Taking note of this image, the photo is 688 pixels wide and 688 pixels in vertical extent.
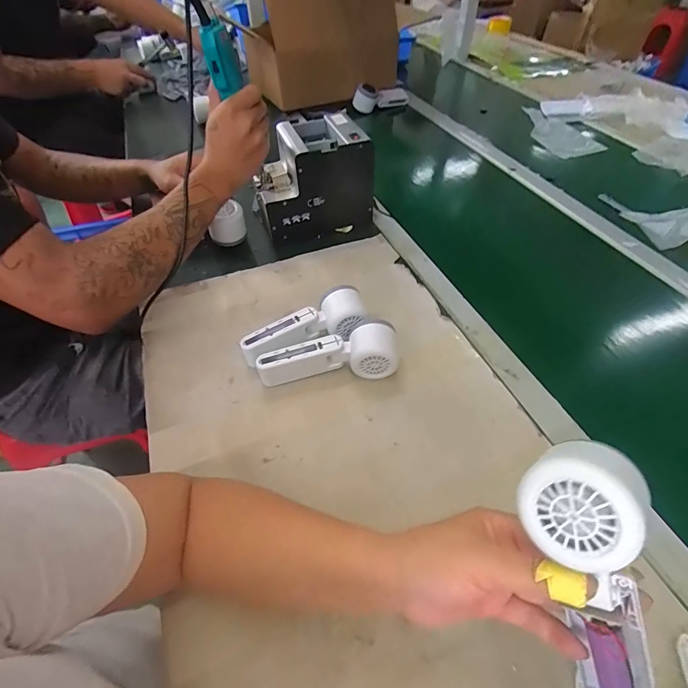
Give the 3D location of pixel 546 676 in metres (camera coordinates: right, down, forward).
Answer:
(0.152, 0.250, 0.295)

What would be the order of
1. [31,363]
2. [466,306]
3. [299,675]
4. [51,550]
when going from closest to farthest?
[51,550]
[299,675]
[466,306]
[31,363]

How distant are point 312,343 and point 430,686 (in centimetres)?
32.5

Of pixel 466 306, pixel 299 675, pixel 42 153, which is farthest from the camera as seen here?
pixel 42 153

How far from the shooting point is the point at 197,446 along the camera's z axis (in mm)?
432

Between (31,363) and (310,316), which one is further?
(31,363)

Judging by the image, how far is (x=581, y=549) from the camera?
20.1 centimetres

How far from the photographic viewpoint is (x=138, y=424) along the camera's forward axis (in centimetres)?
68.2

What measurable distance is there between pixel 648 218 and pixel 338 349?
0.618 meters

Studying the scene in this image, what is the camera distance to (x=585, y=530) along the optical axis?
19.8 centimetres

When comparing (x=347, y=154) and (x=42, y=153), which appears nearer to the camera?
(x=347, y=154)

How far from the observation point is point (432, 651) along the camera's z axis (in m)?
0.305

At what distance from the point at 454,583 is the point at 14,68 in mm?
1337

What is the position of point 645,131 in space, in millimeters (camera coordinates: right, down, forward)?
(729, -513, 949)

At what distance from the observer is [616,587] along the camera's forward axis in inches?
8.21

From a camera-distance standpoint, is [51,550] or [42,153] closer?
[51,550]

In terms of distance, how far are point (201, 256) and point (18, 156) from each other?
35.1cm

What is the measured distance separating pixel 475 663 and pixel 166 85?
59.52 inches

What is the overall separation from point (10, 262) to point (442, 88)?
1.456 m

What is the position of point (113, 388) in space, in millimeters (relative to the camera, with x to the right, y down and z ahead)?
(-387, 74, 660)

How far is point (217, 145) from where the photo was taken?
20.98 inches

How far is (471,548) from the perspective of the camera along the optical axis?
228 millimetres

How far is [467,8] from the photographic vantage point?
1.258 m
